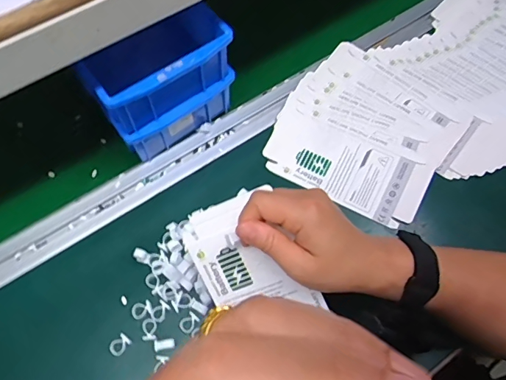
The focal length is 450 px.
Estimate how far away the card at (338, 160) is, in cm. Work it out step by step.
Endpoints: (271, 135), (402, 193)
Physical size: about 15.7 cm
Size in the image = sqrt((402 - 271)^2 + (193 - 135)^2) = 143 px
Depth = focal length * physical size / size in the image = 450 * 15.7 / 143 = 49.4 cm
